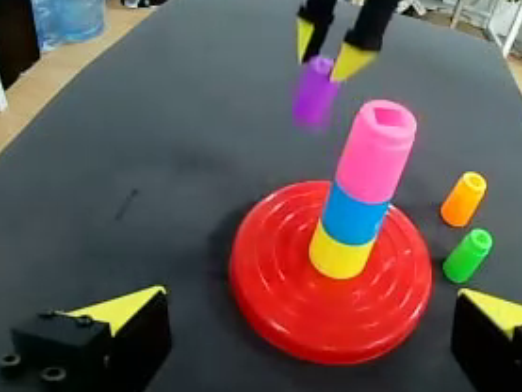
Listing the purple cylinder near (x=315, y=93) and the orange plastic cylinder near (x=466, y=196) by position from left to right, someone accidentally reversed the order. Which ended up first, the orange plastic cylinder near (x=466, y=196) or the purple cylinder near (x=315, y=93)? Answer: the orange plastic cylinder
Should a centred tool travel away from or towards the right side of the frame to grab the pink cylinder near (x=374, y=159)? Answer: towards
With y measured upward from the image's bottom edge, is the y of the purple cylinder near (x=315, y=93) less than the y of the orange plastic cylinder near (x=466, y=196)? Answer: no
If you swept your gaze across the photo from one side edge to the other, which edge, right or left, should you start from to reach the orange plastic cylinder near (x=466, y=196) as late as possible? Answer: left
